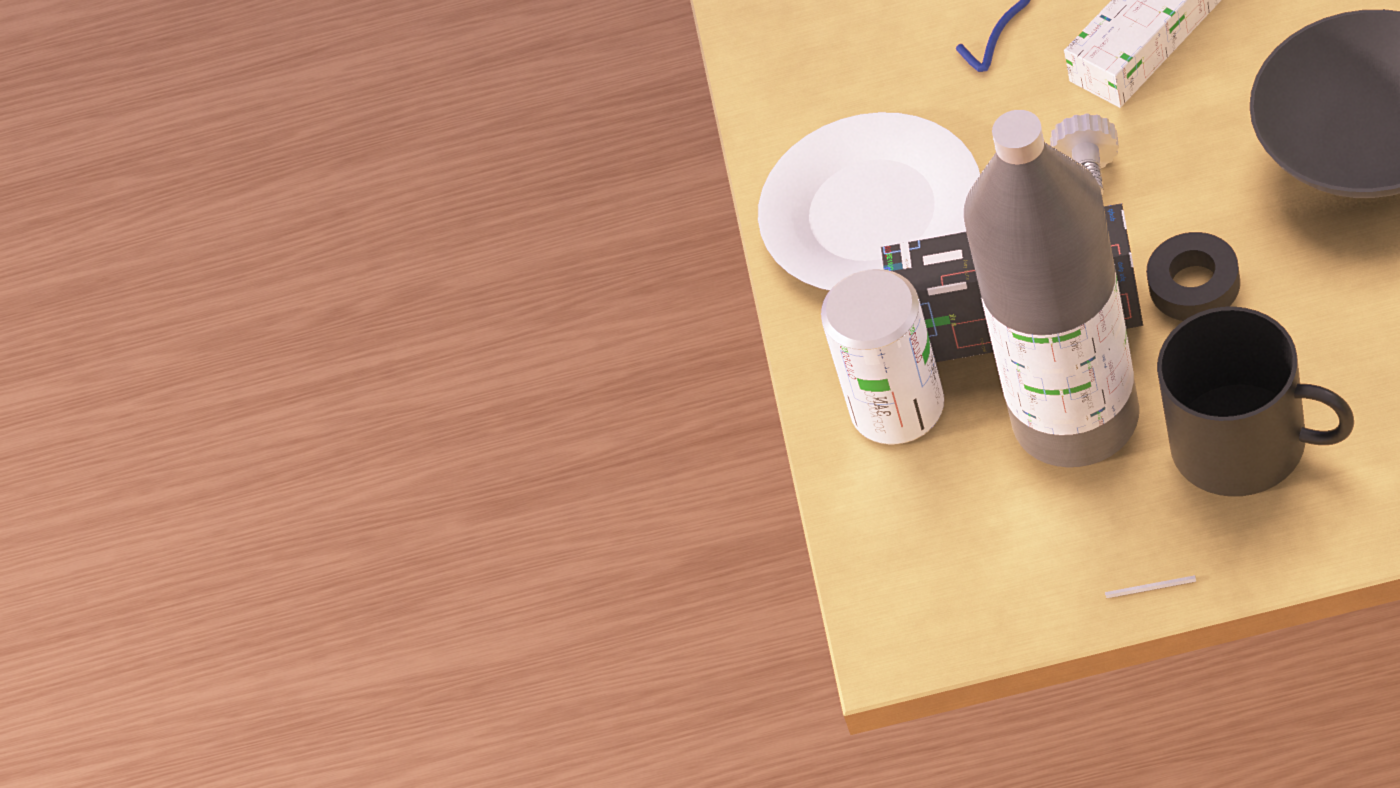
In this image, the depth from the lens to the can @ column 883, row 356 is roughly 7.2 feet.
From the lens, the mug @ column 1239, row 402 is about 7.4 feet away.
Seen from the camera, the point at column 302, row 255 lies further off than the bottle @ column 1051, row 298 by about 5.0 feet.
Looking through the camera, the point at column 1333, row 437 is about 7.2 feet away.
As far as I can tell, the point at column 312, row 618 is 11.0 feet from the camera.
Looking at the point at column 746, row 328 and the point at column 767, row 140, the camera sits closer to the point at column 767, row 140.
